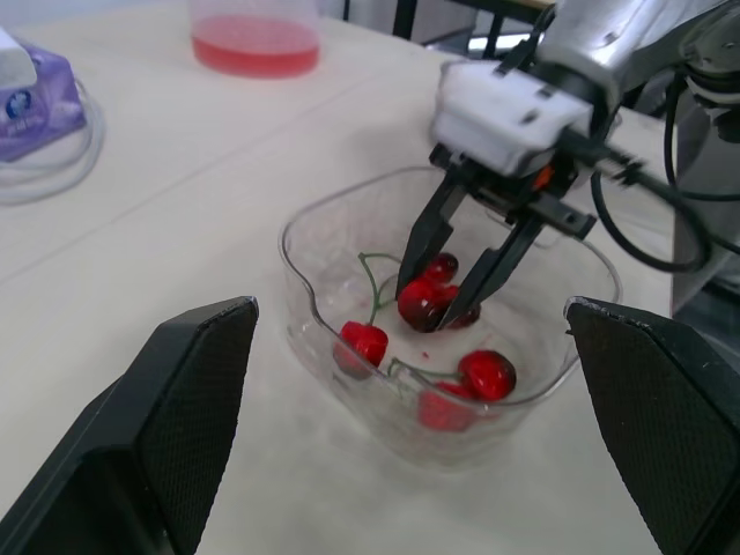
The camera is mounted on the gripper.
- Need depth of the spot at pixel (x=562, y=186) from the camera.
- 8.6 in
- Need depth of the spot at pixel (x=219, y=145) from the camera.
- 16.6 in
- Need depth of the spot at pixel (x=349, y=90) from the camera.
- 21.8 in
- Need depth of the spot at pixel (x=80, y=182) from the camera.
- 14.0 in
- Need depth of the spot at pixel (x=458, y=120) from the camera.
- 6.6 in
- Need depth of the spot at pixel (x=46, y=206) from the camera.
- 12.9 in
